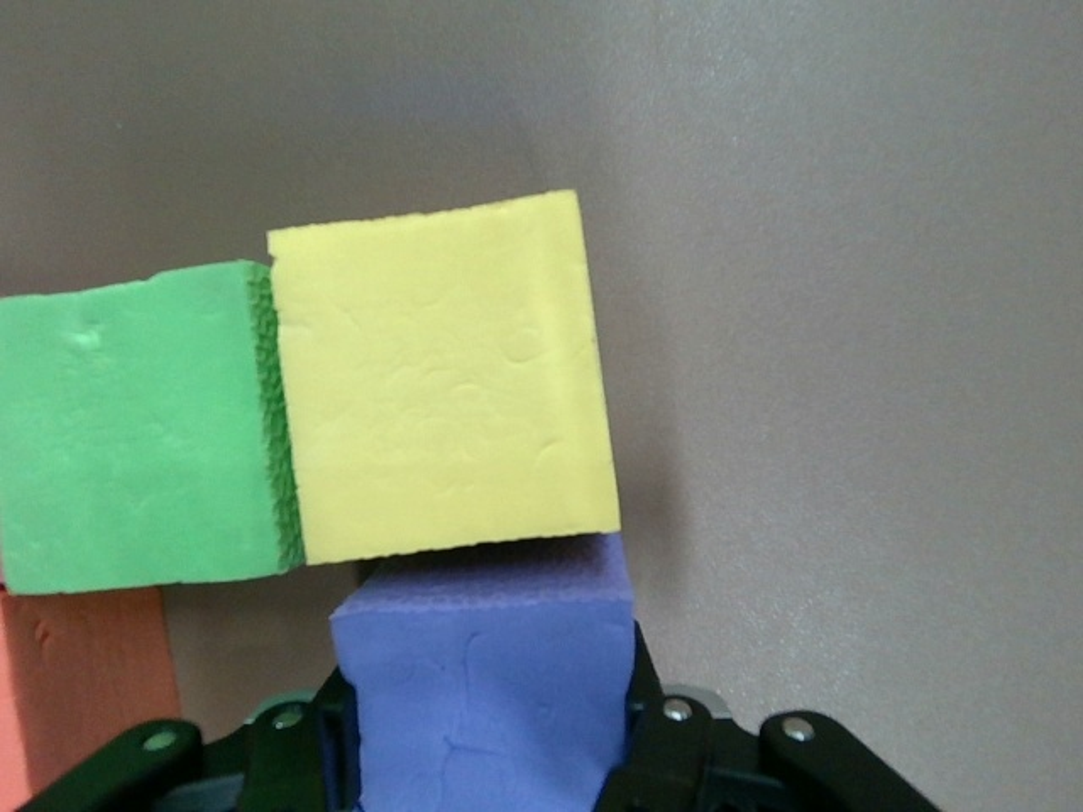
Find the depth of the purple block near <486, 655>. Give it in cm. Number only.
Answer: 12.2
How much is the width of the yellow block near <442, 371> in cm? Number only.
Answer: 5.9
depth from camera for the yellow block near <442, 371>
Give it in cm. Number only.
Answer: 12.1
